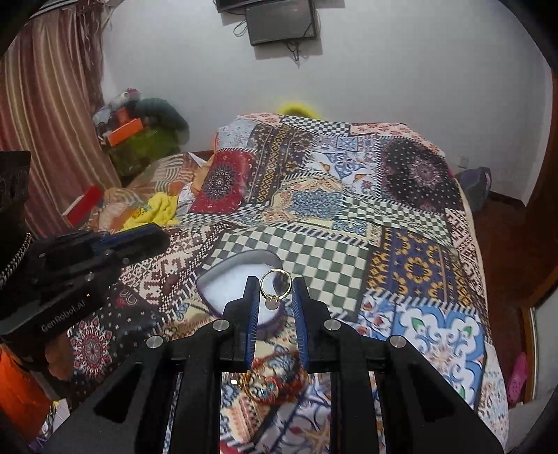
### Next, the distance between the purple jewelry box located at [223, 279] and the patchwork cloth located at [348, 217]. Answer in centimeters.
Around 21.8 centimeters, point to point.

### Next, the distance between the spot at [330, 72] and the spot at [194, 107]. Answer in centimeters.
Around 103.4 centimeters, point to point.

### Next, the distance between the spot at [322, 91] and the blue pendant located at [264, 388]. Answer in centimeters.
Around 140.6 centimeters, point to point.

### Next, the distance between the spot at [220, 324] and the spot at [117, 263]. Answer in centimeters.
Around 8.5 centimeters, point to point.

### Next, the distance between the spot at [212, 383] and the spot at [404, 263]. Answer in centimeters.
Around 27.2 centimeters, point to point.

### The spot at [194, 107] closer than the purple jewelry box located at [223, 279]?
no

